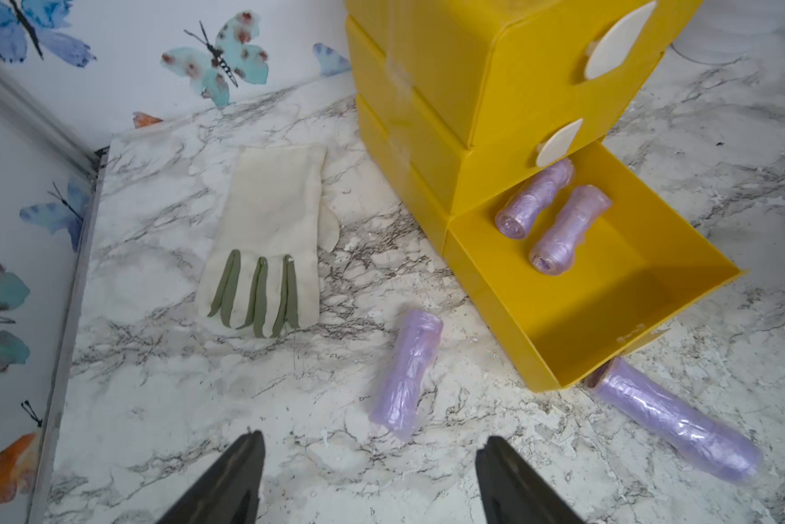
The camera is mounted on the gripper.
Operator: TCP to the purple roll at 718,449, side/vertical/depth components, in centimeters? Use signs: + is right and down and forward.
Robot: 26.5, 12.4, 8.5
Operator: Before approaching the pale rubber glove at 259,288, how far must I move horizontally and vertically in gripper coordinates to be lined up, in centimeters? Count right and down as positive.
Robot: -12.3, 8.1
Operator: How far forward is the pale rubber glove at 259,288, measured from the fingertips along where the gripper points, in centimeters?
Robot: 24.3
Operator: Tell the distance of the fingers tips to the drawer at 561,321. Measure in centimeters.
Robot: 28.4
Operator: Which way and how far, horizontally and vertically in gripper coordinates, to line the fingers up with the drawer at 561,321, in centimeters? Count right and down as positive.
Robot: 19.5, 8.7
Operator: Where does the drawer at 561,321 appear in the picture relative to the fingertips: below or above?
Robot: above
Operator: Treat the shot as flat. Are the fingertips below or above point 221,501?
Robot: above
